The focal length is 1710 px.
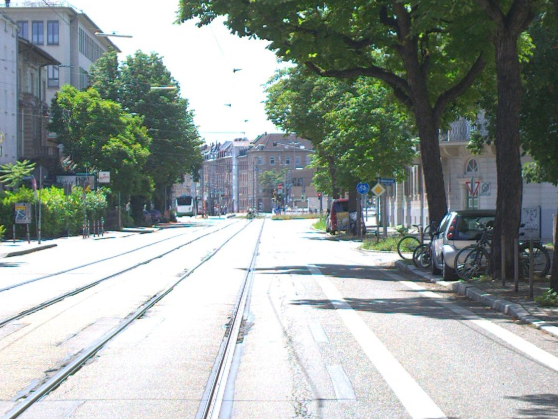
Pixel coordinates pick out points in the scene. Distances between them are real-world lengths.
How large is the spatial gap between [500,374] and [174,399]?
3473 millimetres

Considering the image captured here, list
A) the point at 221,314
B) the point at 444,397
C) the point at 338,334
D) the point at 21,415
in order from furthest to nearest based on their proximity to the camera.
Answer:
the point at 221,314 > the point at 338,334 > the point at 444,397 > the point at 21,415

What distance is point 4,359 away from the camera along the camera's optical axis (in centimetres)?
1635

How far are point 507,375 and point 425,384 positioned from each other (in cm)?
136

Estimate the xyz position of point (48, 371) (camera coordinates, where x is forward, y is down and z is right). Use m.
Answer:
(15.45, 1.46, -2.09)

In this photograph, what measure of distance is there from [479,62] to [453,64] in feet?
11.9

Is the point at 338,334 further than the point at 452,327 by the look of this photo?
No

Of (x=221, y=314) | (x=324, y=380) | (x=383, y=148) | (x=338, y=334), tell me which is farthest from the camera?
(x=383, y=148)

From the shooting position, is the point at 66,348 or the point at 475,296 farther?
the point at 475,296

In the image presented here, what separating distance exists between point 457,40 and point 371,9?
2625mm

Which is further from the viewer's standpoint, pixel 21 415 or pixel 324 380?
pixel 324 380

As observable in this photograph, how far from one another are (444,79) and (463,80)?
1.23 m

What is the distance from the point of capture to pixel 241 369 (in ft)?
51.6

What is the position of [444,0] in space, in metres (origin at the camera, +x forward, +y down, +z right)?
(38.78, -4.70, 3.74)

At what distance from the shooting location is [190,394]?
13.5m

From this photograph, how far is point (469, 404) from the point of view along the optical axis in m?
13.1

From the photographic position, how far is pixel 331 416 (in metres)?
12.2

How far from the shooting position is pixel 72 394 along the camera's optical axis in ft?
44.0

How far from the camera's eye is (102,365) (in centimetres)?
1605

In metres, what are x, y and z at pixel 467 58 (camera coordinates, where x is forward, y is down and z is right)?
(48.32, -4.25, 5.33)

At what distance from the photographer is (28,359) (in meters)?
16.4

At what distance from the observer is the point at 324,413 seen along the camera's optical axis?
12256 mm

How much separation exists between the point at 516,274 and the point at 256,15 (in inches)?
655
